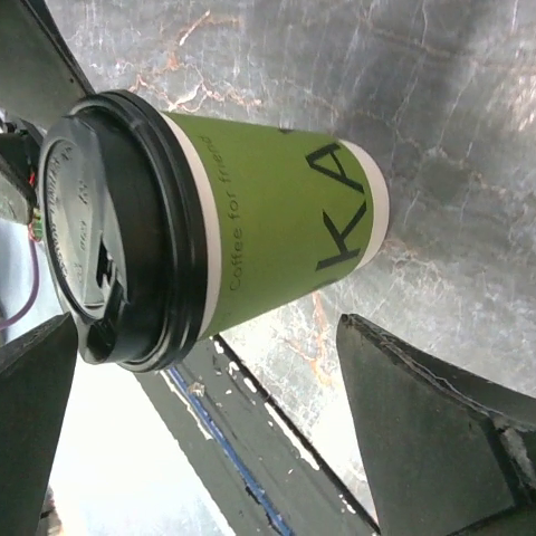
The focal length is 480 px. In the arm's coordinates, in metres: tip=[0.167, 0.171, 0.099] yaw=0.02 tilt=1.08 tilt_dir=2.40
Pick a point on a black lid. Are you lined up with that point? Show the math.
Black lid: at (125, 242)
Spot straight below the gripper: (205, 323)
Gap right in the picture: about 0.004 m
Gap up in the picture: about 0.029 m
Picture right, in the arm's axes = (cos(yaw), sin(yaw)) = (cos(0.02), sin(0.02)) = (1.000, 0.020)
Picture up, in the arm's axes = (-sin(yaw), cos(yaw)) = (-0.020, 1.000)
Move = gap right * picture right + gap up * picture up = 0.004 * (1.000, 0.020) + 0.029 * (-0.020, 1.000) = (0.003, 0.029) m
Goal = tip + move = (0.167, 0.171) + (0.003, 0.029) = (0.170, 0.200) m
Distance to move = sqrt(0.003^2 + 0.029^2) = 0.029 m
Lined up (within 0.02 m)? 0.029 >= 0.02, so no
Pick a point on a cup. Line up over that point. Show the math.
Cup: at (214, 214)
Spot straight below the gripper: (205, 323)
Gap right in the picture: about 0.008 m
Gap up in the picture: about 0.035 m
Picture right, in the arm's axes = (cos(yaw), sin(yaw)) = (cos(0.02), sin(0.02)) = (1.000, 0.020)
Picture up, in the arm's axes = (-sin(yaw), cos(yaw)) = (-0.020, 1.000)
Move = gap right * picture right + gap up * picture up = 0.008 * (1.000, 0.020) + 0.035 * (-0.020, 1.000) = (0.007, 0.035) m
Goal = tip + move = (0.167, 0.171) + (0.007, 0.035) = (0.174, 0.206) m
Distance to move = sqrt(0.007^2 + 0.035^2) = 0.036 m
Lined up already (within 0.02 m)? 0.036 >= 0.02, so no
